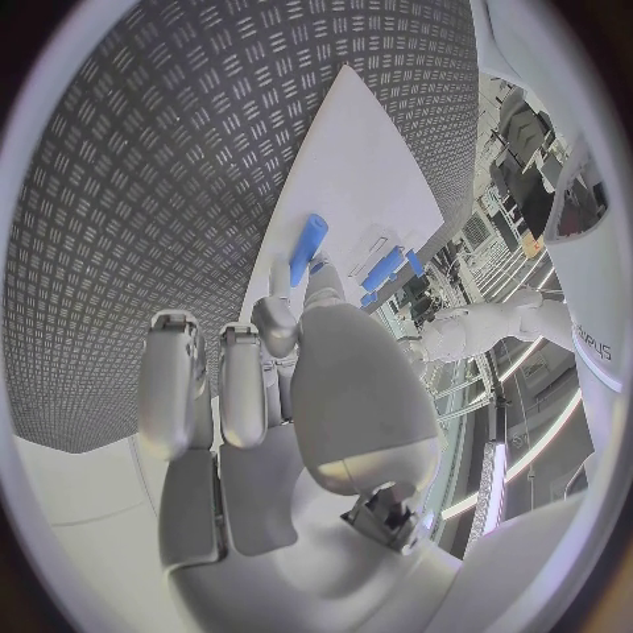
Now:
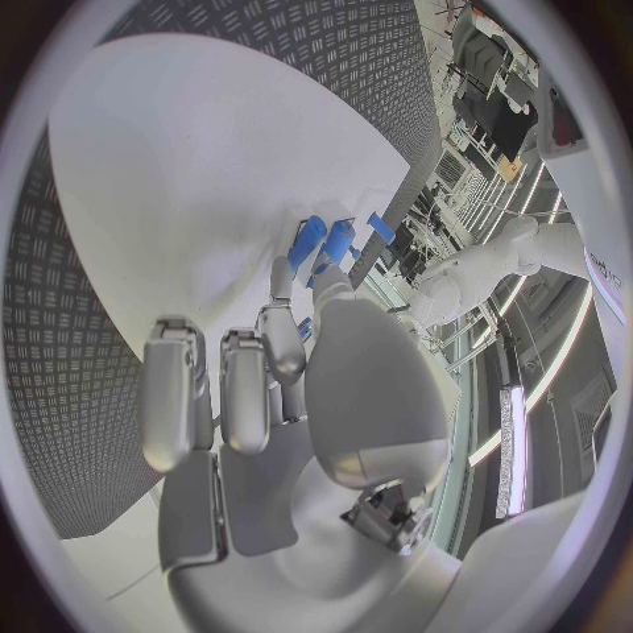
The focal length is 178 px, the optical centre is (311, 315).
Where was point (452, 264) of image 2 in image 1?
[463, 312]
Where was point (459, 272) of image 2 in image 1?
[467, 321]
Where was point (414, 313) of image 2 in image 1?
[425, 344]
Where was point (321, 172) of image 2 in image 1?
[396, 210]
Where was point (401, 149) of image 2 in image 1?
[441, 208]
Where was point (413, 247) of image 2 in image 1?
[427, 293]
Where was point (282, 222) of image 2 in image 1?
[368, 232]
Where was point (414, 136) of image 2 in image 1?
[453, 200]
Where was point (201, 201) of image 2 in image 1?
[349, 198]
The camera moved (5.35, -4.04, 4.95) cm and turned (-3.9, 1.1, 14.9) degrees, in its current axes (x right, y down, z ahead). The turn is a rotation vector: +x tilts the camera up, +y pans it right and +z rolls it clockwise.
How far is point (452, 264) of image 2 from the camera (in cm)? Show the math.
Same point in image 1: (463, 312)
Lens distortion: too large to triangulate
Depth ~ 31.9 cm
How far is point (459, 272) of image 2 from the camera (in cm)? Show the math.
Same point in image 1: (467, 321)
Lens distortion: too large to triangulate
Depth ~ 30.7 cm
